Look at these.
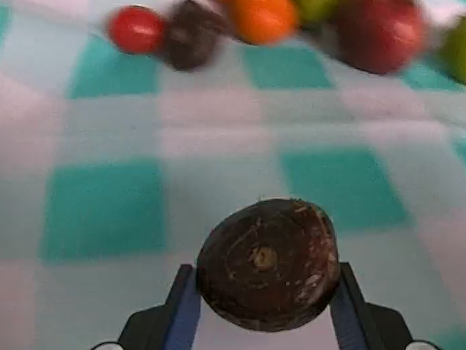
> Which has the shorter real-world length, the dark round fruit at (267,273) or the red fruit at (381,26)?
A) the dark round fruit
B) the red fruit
A
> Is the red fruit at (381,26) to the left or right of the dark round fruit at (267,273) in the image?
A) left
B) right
B
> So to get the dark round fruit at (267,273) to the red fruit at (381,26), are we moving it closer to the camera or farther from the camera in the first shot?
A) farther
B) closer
A
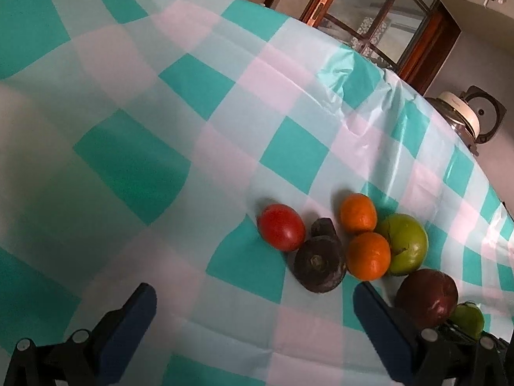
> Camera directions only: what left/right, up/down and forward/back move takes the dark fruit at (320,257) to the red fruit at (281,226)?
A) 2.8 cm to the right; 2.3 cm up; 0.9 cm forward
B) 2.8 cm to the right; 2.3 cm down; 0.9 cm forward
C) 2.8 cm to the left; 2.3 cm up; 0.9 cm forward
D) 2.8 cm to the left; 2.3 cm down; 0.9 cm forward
C
